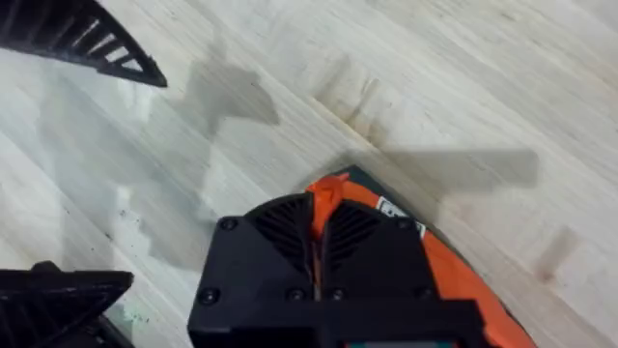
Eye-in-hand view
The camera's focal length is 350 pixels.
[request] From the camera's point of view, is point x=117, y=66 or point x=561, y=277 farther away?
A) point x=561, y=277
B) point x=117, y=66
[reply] A
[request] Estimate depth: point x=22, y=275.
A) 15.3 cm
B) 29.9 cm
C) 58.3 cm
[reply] A
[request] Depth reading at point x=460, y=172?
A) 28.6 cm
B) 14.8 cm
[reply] A
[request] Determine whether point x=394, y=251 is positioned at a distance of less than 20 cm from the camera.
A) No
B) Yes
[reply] B
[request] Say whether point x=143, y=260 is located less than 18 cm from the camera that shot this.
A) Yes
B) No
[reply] B
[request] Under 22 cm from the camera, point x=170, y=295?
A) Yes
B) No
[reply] B
